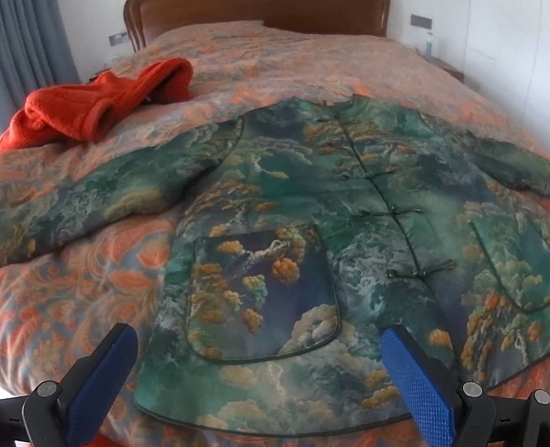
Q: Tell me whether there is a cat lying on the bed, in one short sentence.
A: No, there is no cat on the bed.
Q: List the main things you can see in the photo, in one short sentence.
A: I can see a green patterned jacket, a bed with a paisley cover, a fluffy red-orange cloth, a wooden headboard, a curtain and two gripper fingers.
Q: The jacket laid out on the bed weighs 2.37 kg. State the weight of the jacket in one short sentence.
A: The jacket weighs 2.37 kg.
Q: Tell me the distance from the camera to the orange paisley bed at column 38, row 289. Use millimeters.
A: 253
Q: Depth reading at pixel column 154, row 404, in millimeters?
A: 180
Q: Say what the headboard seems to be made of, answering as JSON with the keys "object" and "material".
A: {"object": "headboard", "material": "wood"}
Q: How far apart, point to point, are pixel column 299, row 403 and the orange paisley bed at column 38, row 289, in millimeters?
A: 310
